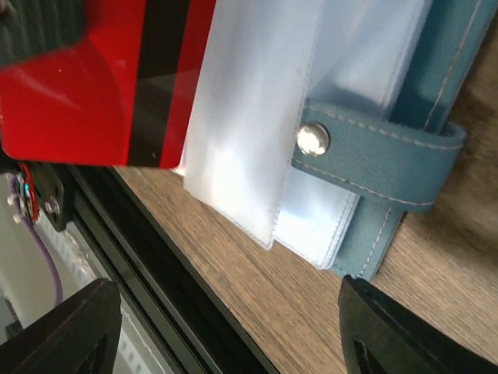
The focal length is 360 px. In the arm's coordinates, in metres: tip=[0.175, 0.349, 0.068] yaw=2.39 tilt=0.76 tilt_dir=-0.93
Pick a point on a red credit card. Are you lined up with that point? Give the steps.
Red credit card: at (107, 102)
Going straight down, the gripper lands at: (304, 247)
Offset right in the image ≈ -0.041 m
Offset up in the image ≈ 0.049 m
Image right, in the arm's axes = (cos(yaw), sin(yaw)) = (cos(2.39), sin(2.39)) = (-0.731, 0.683)
Image up, in the arm's axes = (-sin(yaw), cos(yaw)) = (-0.683, -0.731)
Move = offset right × image right + offset up × image up = -0.041 × (-0.731, 0.683) + 0.049 × (-0.683, -0.731) = (-0.003, -0.064) m
Target = tip + move = (0.175, 0.349) + (-0.003, -0.064) = (0.172, 0.285) m
Distance to move = √((-0.003)² + (-0.064)²) = 0.064 m
Lined up (within 0.02 m)? 0.064 ≥ 0.02, so no
